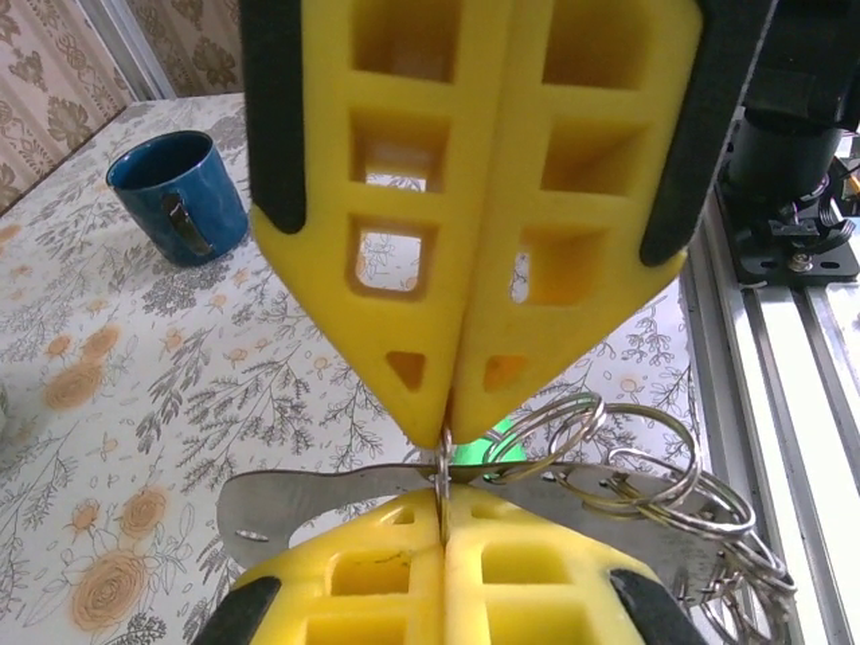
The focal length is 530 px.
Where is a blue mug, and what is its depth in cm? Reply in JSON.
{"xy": [171, 182], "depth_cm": 39.6}
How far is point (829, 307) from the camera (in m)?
0.326
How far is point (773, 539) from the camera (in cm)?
24.6
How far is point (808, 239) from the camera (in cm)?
34.8
